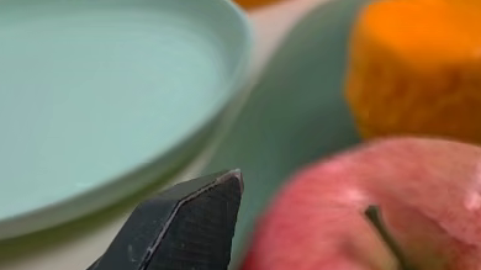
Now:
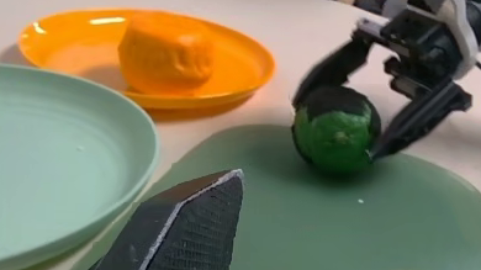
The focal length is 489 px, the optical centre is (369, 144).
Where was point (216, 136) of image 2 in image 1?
[314, 12]
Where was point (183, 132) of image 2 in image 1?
[279, 13]
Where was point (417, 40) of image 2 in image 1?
out of view
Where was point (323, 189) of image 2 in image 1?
hidden
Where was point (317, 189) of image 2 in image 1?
hidden
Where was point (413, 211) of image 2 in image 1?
out of view
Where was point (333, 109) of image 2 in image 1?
out of view
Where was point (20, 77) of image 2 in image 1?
out of view
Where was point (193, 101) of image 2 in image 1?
out of view
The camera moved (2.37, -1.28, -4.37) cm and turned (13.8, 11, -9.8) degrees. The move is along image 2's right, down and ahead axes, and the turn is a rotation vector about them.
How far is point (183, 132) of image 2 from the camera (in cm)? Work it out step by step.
Match in image 1: (279, 13)
Lens distortion: small
Corrected for the turn = (279, 13) rotated by (-13.8, -11, 9.8) degrees = (197, 109)
Parallax in y = 109 - 132 = -23 px
Pixels from centre = 109 - 144 = -35 px
Depth = (focal length * move down - pixels from centre * move ahead) / parallax = (489 * (-1.28) - (-35) * (-4.37)) / (-23) = (-625.92 - 152.95) / (-23) = -778.87 / (-23) = 33.9 cm
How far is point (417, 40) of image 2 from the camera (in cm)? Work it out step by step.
Match in image 1: out of view, so can't triangulate
Depth: about 32.6 cm
